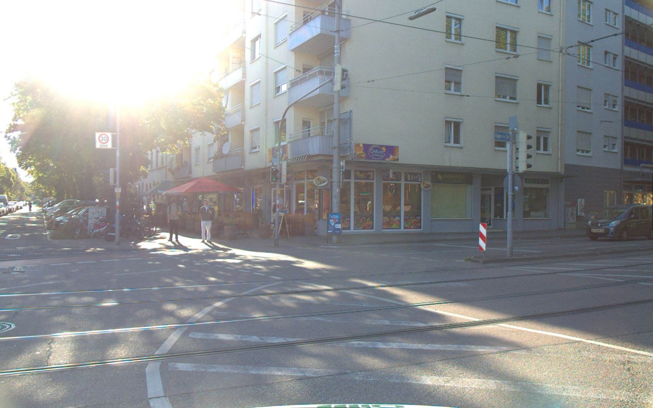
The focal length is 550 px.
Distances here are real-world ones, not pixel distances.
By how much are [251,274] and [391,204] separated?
20909mm

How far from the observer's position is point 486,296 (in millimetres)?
9660

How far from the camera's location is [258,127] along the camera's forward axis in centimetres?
3335

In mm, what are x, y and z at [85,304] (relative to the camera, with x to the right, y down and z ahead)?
(-3970, 1592, 8865)

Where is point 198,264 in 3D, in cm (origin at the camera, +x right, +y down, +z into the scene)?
(-368, 167, 1517)

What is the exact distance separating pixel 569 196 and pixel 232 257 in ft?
83.1

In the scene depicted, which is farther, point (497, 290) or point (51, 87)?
point (51, 87)

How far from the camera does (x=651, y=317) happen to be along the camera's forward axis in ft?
26.3

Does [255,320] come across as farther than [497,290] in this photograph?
No

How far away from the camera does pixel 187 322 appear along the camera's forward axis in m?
7.50

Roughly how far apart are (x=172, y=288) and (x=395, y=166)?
17.3 meters

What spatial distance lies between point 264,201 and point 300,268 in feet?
61.7

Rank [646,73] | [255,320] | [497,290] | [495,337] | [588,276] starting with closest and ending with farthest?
1. [495,337]
2. [255,320]
3. [497,290]
4. [588,276]
5. [646,73]

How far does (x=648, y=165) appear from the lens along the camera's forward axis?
127 ft

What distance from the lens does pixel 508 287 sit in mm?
11043

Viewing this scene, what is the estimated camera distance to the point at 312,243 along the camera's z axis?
2354 centimetres

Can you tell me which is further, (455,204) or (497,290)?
(455,204)

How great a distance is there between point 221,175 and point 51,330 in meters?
28.9

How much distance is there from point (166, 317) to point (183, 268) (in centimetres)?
651

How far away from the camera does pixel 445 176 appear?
29863 mm

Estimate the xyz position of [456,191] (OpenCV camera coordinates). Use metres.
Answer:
(7.07, -0.47, 31.06)

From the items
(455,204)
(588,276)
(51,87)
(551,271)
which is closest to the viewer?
(588,276)

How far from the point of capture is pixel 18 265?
14871 mm
